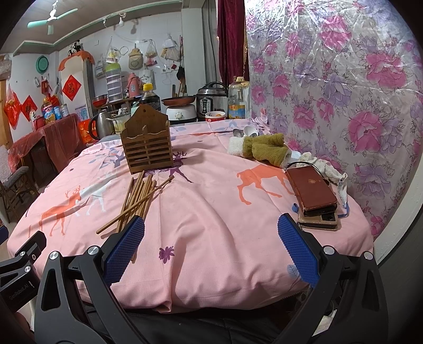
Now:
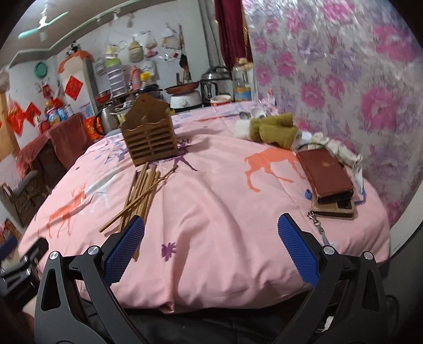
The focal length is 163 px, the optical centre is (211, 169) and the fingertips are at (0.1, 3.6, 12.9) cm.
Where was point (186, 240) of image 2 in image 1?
[183, 245]
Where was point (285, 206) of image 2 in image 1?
[274, 218]
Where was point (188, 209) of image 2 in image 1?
[184, 218]
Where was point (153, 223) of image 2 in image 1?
[151, 228]
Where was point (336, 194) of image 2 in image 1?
[321, 208]
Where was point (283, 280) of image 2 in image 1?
[273, 282]
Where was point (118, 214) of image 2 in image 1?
[115, 218]
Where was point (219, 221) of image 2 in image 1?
[214, 229]
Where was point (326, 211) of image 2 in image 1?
[312, 222]
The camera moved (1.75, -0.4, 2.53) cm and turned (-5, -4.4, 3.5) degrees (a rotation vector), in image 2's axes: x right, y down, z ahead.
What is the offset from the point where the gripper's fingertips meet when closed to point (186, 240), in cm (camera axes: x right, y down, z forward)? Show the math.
Match in image 1: (183, 245)
Lens distortion: too large to triangulate
Estimated depth ≈ 22.9 cm
Right of the camera ≈ -3.8 cm
Down from the camera ≈ 10.7 cm
Offset = (right, down, depth) − fingertips = (-3.8, 10.7, 22.9) − (0.1, 3.6, 12.9) = (-3.9, 7.1, 10.0) cm
If I closed now, would that point be between the fingertips? no
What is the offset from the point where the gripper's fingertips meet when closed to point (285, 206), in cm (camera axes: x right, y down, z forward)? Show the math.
Match in image 1: (274, 218)
Lens distortion: small
With the camera's turn undone = (274, 218) rotated by (5, 4.4, -3.5) degrees = (290, 200)
Disparity in y = 200 − 206 = -6 px, too small to triangulate
Estimated depth ≈ 25.1 cm
Right of the camera ≈ 12.5 cm
Down from the camera ≈ 6.3 cm
Offset = (right, down, depth) − fingertips = (12.5, 6.3, 25.1) − (0.1, 3.6, 12.9) = (12.4, 2.7, 12.2) cm
If I closed now, would that point be between the fingertips? no
